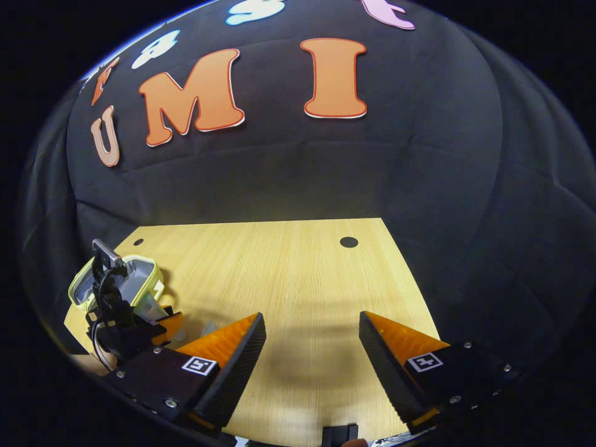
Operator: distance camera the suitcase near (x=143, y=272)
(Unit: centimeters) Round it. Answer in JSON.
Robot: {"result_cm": 46}
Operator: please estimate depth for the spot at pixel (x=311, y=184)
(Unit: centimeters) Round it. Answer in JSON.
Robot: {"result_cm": 58}
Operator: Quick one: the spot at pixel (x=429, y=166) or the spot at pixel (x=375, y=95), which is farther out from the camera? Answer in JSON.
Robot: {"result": "spot at pixel (x=429, y=166)"}
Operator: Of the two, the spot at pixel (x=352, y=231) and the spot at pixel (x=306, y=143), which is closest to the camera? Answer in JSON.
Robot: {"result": "spot at pixel (x=306, y=143)"}
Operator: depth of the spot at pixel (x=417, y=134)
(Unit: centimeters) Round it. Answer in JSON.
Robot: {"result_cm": 44}
